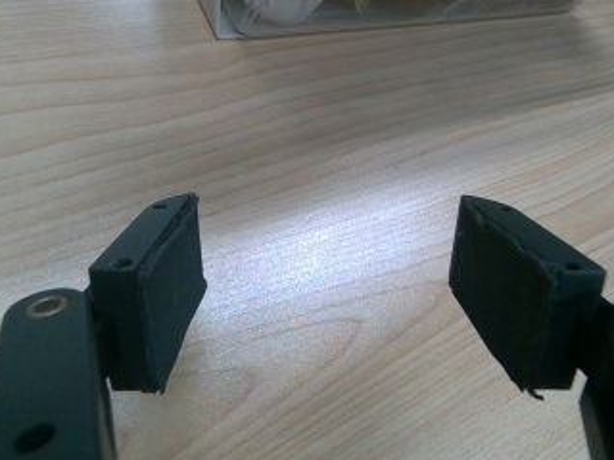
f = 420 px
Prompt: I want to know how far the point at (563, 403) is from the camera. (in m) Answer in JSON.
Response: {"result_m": 0.144}

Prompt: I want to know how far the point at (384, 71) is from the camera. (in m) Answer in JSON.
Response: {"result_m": 0.208}

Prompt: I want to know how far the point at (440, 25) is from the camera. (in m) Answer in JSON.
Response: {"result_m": 0.241}

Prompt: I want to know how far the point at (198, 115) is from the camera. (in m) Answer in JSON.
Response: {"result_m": 0.165}

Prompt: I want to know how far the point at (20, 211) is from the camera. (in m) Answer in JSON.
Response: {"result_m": 0.129}

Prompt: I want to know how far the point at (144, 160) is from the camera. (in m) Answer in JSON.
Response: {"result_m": 0.149}

